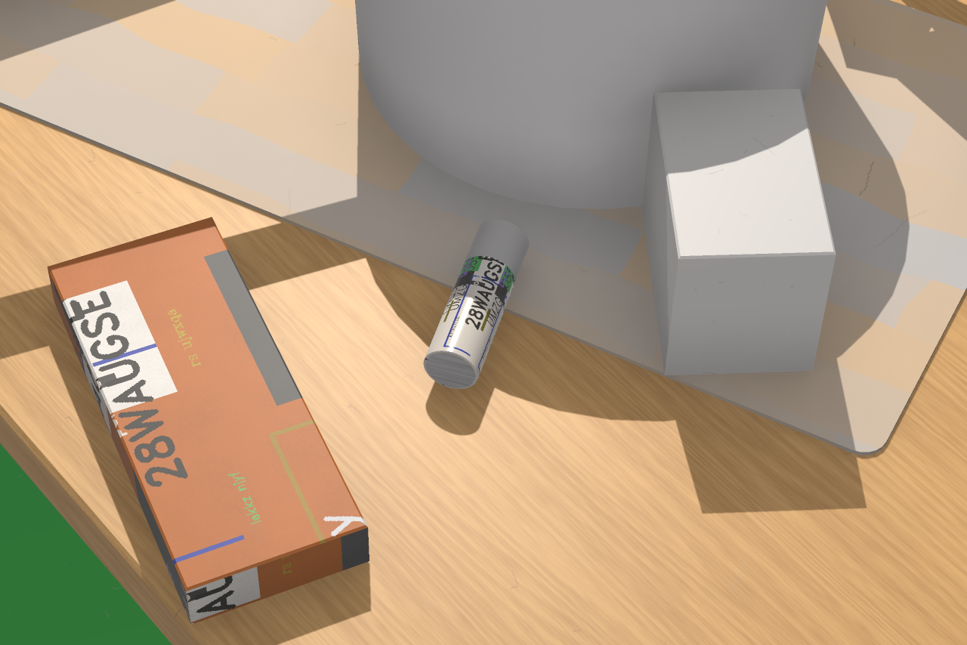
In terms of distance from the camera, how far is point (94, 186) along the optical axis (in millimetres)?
884

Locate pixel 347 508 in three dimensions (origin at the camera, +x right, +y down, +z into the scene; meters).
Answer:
(-0.047, 0.064, 0.754)

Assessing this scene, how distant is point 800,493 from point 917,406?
6.2cm

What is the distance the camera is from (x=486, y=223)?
0.84 metres

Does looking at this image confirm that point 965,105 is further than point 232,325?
Yes

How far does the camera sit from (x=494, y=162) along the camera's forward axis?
0.87 m

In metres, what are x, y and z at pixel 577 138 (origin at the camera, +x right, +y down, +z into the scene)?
(0.036, -0.071, 0.846)

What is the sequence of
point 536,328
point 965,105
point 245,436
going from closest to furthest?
point 245,436
point 536,328
point 965,105

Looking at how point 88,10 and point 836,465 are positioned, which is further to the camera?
point 88,10

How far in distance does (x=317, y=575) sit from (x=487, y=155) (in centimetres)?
19.7

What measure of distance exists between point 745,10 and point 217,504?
0.874ft

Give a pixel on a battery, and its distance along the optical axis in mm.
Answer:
[477, 304], 815 mm

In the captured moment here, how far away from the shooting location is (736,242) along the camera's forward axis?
776 mm

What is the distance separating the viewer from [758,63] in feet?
2.77

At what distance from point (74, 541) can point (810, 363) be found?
3.328 ft

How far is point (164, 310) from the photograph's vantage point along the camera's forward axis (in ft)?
2.66

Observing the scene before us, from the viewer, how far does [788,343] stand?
80.9 cm

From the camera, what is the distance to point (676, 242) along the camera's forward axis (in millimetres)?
776
